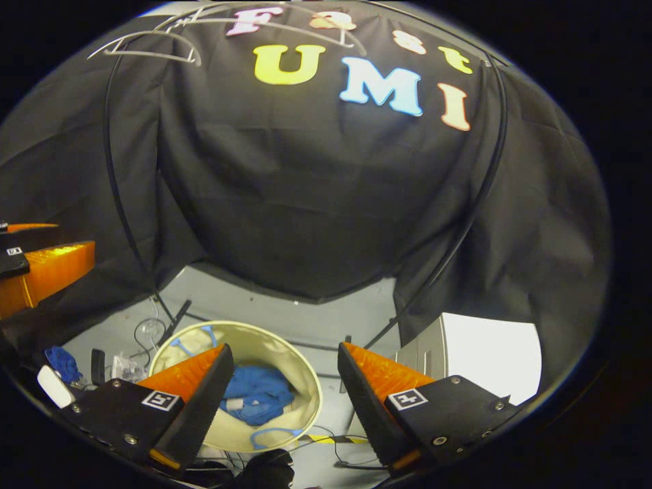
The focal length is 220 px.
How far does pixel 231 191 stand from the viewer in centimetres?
91.3

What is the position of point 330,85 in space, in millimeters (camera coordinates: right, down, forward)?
(60, -727, 667)

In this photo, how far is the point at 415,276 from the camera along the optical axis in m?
1.18

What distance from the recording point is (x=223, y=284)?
1074 mm

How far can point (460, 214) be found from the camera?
979 millimetres

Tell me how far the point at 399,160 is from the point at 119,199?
1020 mm

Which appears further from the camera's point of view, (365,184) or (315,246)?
(315,246)

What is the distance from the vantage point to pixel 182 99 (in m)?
0.62

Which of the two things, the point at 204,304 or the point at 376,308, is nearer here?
the point at 204,304

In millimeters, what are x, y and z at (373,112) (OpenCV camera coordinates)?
(223, -599, 721)

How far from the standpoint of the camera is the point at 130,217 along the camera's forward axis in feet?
2.35

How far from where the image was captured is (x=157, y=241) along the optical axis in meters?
0.88

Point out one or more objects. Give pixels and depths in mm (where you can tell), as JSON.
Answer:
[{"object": "floor", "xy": [271, 305], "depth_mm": 1033}, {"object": "blue clothes", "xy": [257, 394]}, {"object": "white cabinet", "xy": [481, 353]}]

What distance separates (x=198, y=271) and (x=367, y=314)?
3.295 ft

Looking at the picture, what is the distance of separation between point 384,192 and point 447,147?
1.365 feet

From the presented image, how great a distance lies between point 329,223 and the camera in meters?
0.99

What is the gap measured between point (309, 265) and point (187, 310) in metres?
0.68
